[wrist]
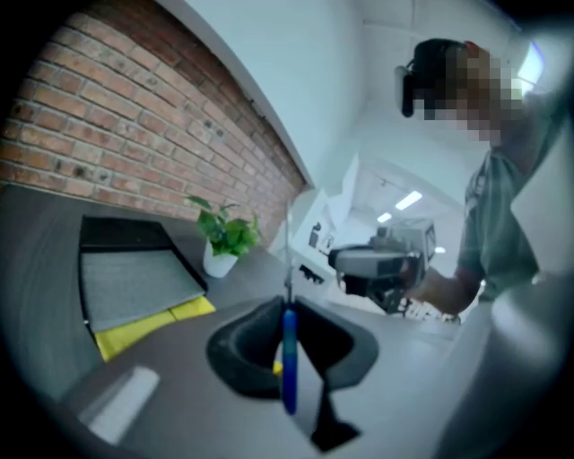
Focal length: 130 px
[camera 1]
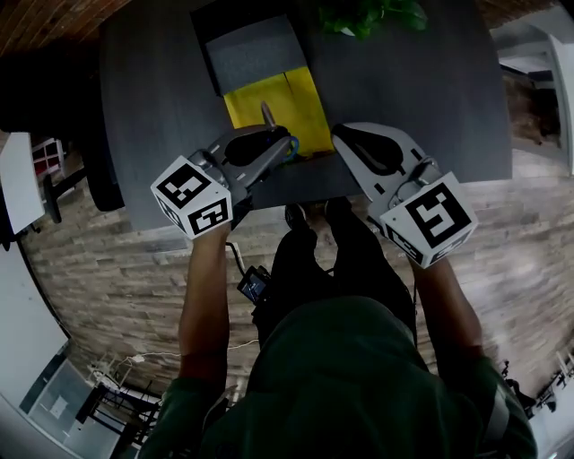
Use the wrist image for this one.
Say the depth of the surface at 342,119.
I'd estimate 1.03 meters.
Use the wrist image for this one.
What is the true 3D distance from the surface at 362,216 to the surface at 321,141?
approx 4.89 meters
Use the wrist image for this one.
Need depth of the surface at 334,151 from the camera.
1.25 meters from the camera.
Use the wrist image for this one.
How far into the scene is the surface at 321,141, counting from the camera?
I'd estimate 0.96 meters.
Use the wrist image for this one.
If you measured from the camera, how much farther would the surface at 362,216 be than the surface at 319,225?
Around 2.75 meters, I think.
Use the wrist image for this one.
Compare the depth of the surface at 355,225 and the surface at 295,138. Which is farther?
My answer is the surface at 355,225.
